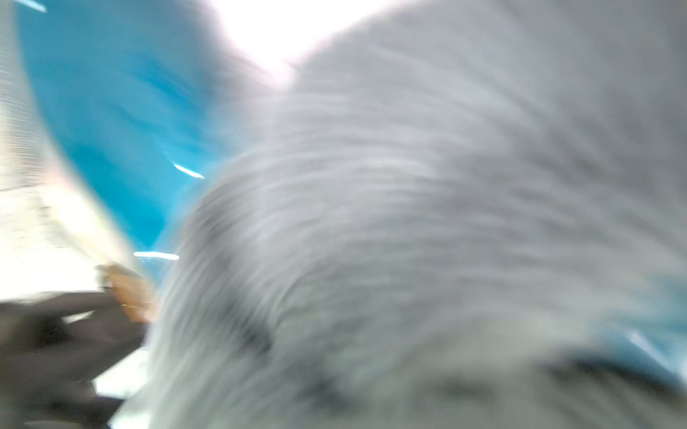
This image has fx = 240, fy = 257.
<question>How far is the surface at <343, 314> from where the picture was taken (millimeters)?</question>
<answer>77</answer>
<question>What's the camera's distance to the surface at <182, 370> (millimeters)?</question>
<answer>68</answer>
<question>How far do you reckon the surface at <182, 370> is from the surface at <343, 314> (millimeters)?</question>
<answer>48</answer>
<question>From the camera, how far is the surface at <580, 384> (millimeters)?</question>
<answer>65</answer>
